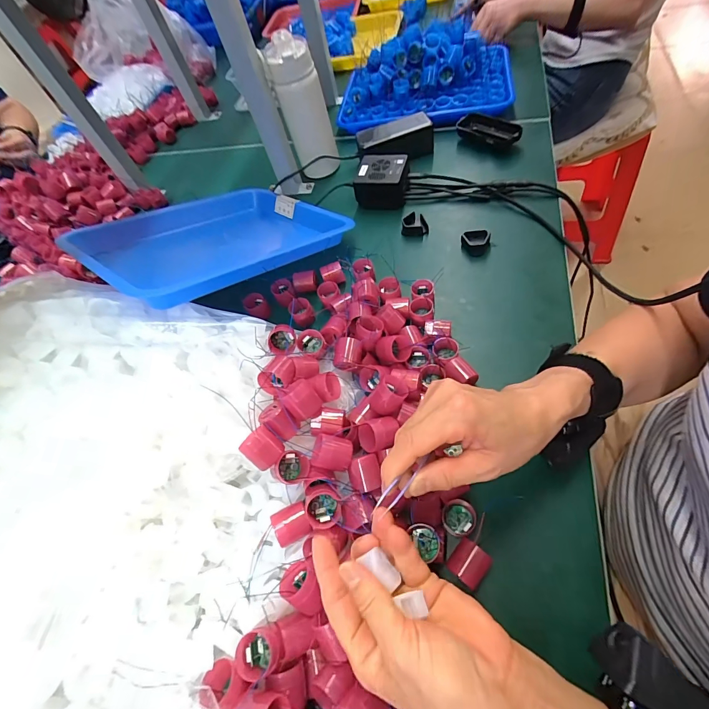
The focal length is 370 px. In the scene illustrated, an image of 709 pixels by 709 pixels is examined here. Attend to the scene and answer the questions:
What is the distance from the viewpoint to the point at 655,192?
1.445m

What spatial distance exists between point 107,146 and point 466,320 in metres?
0.710

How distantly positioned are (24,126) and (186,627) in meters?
1.331

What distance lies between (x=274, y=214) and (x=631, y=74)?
117.5 centimetres

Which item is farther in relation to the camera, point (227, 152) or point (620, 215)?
point (620, 215)

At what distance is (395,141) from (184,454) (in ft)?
1.962

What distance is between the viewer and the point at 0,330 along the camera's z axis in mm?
361

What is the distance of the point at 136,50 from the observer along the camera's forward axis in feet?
3.505

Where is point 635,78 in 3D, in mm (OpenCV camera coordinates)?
(831, -813, 1057)

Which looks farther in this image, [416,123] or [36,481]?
[416,123]

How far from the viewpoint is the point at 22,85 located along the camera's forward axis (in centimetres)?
101.0

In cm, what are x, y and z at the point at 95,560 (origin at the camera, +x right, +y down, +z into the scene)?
(-20.9, 16.7, 30.4)

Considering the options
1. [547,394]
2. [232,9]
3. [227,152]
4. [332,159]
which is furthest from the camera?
[227,152]

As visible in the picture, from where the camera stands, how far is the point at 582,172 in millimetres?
1489

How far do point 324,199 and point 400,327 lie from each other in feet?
1.085

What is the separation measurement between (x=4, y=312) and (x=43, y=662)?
0.300m

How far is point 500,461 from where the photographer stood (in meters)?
0.242

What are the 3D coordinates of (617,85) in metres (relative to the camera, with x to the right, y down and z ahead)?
(0.711, -0.725, 0.970)

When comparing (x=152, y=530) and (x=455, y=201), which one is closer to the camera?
(x=152, y=530)

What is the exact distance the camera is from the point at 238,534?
0.349 meters

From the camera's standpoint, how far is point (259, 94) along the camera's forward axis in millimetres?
551

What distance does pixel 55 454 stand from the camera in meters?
0.336

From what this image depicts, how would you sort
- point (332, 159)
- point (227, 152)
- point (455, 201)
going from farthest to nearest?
point (227, 152) > point (332, 159) > point (455, 201)
